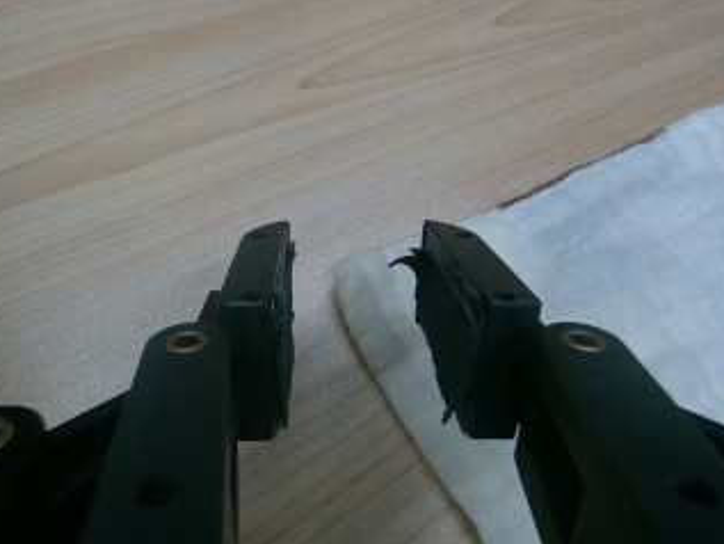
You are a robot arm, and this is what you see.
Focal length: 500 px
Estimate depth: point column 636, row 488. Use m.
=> 0.051
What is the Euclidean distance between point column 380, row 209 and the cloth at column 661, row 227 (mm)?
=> 80
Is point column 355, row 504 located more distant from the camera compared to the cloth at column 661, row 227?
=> no
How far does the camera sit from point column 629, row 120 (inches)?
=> 6.5
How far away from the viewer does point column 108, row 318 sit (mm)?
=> 115
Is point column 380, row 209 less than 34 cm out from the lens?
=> yes
